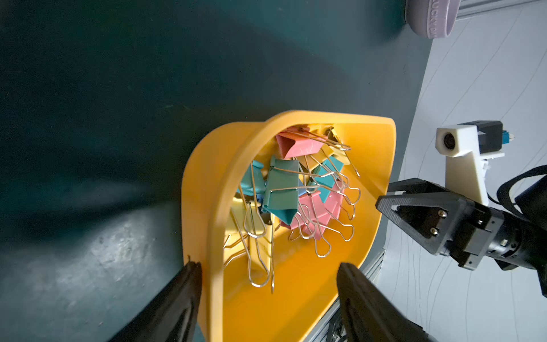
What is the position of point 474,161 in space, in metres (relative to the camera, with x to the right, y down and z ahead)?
(0.210, -0.005, 0.197)

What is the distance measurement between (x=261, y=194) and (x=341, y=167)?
13.1cm

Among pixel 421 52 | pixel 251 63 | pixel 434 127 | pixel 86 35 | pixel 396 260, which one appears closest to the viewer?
pixel 86 35

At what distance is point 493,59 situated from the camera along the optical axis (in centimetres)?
47.0

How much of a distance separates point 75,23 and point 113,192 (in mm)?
70

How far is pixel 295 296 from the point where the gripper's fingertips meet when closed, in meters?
0.120

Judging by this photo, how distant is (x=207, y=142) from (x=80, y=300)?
0.100 m

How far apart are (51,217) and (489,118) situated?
77.1 cm

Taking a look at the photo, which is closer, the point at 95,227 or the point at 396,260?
the point at 95,227

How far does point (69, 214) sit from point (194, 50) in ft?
0.327

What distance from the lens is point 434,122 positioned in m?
0.552

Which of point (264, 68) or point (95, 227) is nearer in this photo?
point (95, 227)

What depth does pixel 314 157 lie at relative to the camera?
0.211 metres

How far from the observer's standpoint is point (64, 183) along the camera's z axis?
8.5 cm

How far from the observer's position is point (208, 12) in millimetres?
111

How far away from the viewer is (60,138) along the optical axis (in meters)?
0.082

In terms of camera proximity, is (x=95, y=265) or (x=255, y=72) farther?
(x=255, y=72)

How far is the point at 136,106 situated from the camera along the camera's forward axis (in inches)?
3.84

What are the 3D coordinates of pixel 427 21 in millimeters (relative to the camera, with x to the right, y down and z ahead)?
(244, -212, 298)

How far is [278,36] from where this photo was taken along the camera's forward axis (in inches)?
5.93

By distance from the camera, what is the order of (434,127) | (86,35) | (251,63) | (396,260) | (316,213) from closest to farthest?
1. (86,35)
2. (251,63)
3. (316,213)
4. (434,127)
5. (396,260)

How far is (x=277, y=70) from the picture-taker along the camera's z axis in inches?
6.20

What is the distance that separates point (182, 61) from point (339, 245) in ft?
0.826

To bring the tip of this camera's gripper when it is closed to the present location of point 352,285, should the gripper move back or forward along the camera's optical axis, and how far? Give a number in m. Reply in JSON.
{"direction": "back", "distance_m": 0.017}

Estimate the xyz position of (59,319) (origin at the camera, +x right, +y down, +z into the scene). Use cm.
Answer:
(-10.5, 7.1, 9.5)

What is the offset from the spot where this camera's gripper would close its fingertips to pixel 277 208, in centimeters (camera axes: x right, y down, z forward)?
(0.4, -1.9, 5.6)

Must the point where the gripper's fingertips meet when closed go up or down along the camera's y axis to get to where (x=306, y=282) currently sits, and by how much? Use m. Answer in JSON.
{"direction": "down", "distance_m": 0.066}
